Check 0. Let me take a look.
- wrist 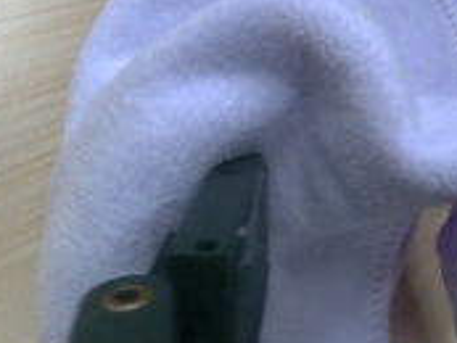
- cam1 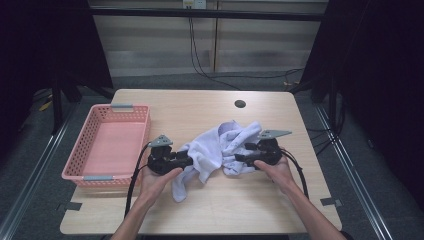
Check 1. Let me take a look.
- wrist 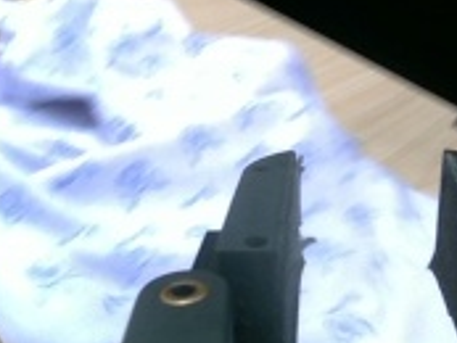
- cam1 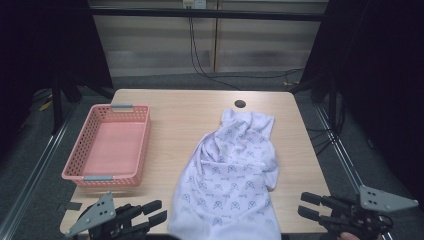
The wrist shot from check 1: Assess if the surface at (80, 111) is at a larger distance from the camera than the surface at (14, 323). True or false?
True.
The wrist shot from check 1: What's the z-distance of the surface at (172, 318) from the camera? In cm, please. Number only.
6.5
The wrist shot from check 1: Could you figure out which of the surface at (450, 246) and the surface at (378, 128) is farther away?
surface at (378, 128)
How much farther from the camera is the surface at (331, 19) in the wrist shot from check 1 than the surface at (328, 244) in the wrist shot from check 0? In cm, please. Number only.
114.3
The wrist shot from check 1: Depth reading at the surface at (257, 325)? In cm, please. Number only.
7.4
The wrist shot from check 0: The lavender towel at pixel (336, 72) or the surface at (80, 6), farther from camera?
surface at (80, 6)
